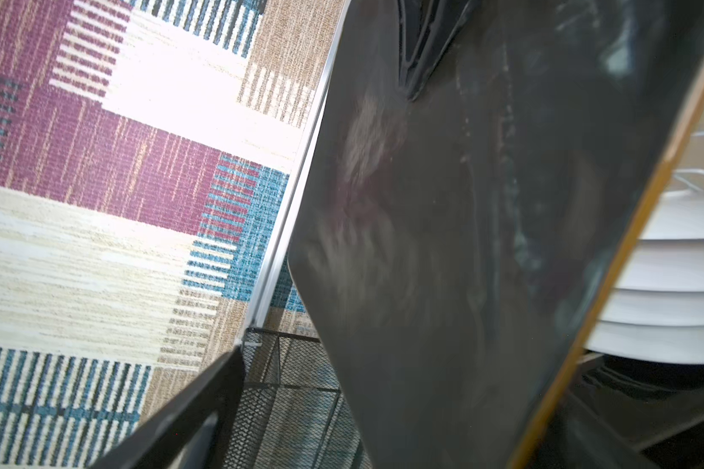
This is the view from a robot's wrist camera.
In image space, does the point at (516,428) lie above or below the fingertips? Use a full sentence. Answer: In the image, the point at (516,428) is below the fingertips.
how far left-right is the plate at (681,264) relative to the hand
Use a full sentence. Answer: The side offset from the fingertips to the plate at (681,264) works out to 8 inches to the right.
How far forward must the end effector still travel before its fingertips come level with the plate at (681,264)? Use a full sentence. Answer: The remaining forward travel before the fingers are even with the plate at (681,264) is 3 inches.
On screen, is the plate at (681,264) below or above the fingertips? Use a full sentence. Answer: The plate at (681,264) appears above the fingertips in the photo.
